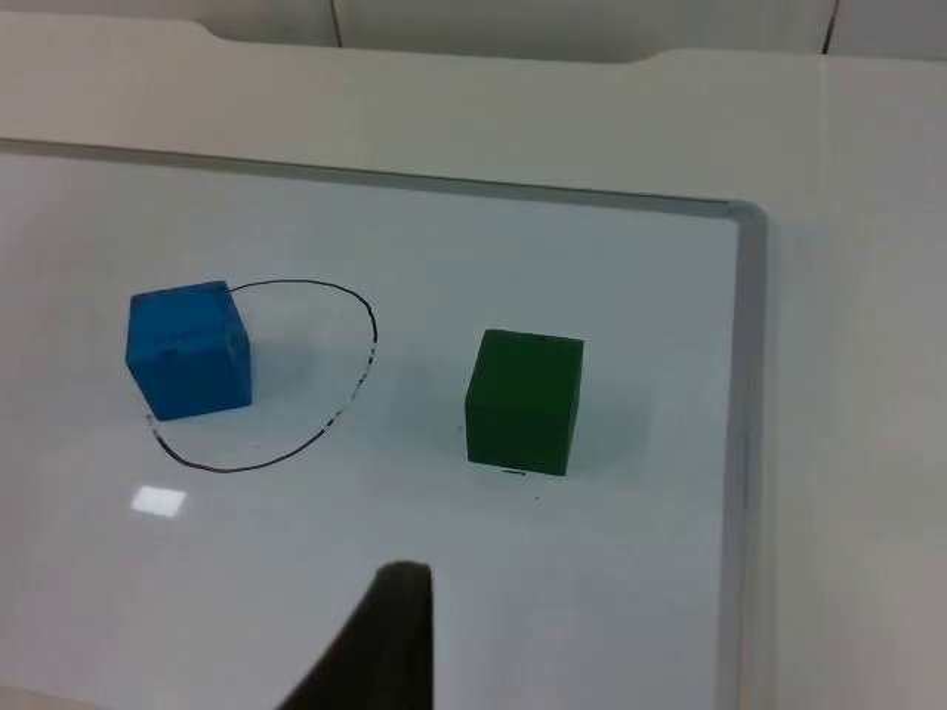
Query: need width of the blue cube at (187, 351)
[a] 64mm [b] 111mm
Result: a
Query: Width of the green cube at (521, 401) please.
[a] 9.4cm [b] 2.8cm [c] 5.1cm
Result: c
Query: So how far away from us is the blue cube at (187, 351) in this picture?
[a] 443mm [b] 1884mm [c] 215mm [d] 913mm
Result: a
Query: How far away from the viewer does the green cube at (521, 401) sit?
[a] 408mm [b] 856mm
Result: a
